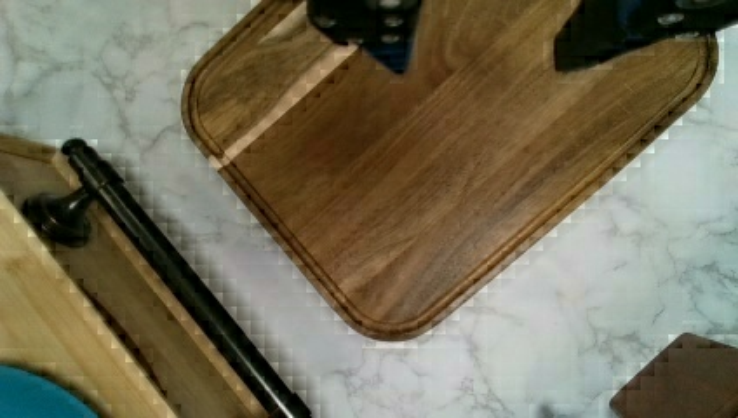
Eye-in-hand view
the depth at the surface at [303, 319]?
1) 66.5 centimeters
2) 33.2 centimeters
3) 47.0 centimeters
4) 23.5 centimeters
3)
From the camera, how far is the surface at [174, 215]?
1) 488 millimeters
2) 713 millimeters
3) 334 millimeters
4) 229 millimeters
1)
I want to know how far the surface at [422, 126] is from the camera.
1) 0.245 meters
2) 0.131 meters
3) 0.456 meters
3)
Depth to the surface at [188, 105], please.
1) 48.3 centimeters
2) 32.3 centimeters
1)
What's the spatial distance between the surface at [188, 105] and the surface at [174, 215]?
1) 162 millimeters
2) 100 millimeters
2)
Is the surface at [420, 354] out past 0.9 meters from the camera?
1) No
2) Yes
1)
